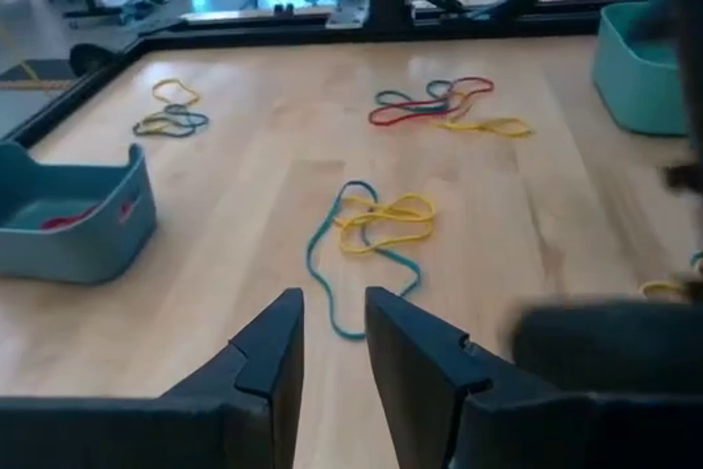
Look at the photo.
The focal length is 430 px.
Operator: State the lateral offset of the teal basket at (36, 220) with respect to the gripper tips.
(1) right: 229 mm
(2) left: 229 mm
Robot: (2)
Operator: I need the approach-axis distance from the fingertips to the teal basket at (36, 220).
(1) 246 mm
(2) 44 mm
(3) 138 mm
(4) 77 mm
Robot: (1)
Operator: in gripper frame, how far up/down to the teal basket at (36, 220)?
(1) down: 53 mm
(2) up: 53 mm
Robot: (1)
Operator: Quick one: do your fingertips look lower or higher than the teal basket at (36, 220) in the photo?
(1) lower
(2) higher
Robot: (1)
